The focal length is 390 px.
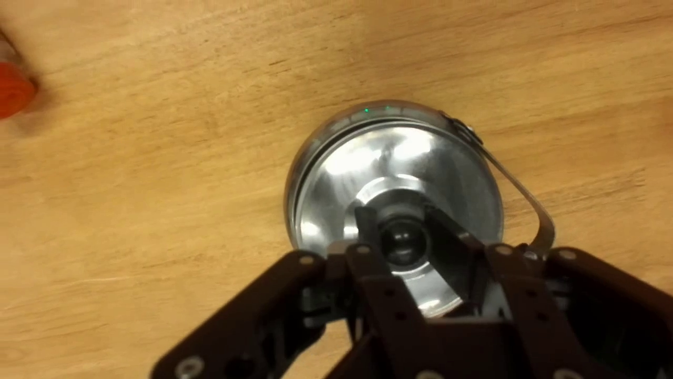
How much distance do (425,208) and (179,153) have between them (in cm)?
18.0

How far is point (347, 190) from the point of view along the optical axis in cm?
17.6

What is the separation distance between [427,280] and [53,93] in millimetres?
272

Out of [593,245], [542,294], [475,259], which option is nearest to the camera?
[542,294]

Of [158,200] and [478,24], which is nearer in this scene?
[478,24]

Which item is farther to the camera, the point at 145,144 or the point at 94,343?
the point at 94,343

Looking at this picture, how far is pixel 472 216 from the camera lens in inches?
6.87

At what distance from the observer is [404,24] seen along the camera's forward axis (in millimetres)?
239

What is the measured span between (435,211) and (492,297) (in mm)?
64

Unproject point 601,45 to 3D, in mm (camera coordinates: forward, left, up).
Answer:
(234, -160, 88)

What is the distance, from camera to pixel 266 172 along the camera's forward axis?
0.863 feet

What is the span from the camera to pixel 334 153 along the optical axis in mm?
174

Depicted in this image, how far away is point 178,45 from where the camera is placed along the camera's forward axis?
0.251m

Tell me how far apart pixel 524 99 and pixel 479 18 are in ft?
0.188

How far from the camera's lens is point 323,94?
25.0 cm

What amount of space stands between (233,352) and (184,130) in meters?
0.210

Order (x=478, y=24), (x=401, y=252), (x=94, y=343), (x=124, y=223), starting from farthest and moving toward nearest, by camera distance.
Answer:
(x=94, y=343), (x=124, y=223), (x=478, y=24), (x=401, y=252)

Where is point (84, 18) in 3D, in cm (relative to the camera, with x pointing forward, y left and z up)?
(25.2, 16.5, 11.3)

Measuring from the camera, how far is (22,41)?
0.845 ft

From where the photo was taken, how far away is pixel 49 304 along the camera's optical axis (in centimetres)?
29.5

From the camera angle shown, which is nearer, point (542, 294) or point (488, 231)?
point (542, 294)

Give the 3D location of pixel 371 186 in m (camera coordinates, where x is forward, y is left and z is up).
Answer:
(0.173, -0.015, 0.002)

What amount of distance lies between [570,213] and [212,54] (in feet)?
0.842
